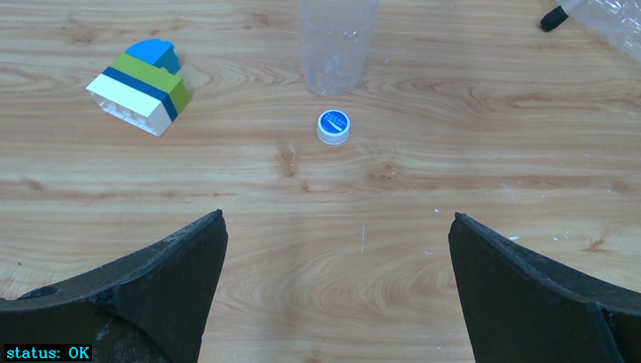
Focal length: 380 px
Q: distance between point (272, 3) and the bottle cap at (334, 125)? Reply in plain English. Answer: Estimated: 7.4 inches.
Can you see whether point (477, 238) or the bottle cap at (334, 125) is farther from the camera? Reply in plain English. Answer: The bottle cap at (334, 125) is more distant.
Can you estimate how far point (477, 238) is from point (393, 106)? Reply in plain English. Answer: About 11.0 inches, straight-line.
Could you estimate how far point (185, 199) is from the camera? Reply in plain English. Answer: About 13.0 inches from the camera.
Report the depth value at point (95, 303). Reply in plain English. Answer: Approximately 2.9 inches.
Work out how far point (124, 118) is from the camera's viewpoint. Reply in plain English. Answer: It's about 14.0 inches away.
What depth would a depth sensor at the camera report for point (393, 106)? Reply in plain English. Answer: Depth: 15.0 inches.
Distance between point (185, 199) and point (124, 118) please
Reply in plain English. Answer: It comes to 3.9 inches.
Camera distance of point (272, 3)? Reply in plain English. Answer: It's roughly 17.2 inches from the lens.
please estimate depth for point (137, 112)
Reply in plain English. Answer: Roughly 12.9 inches.
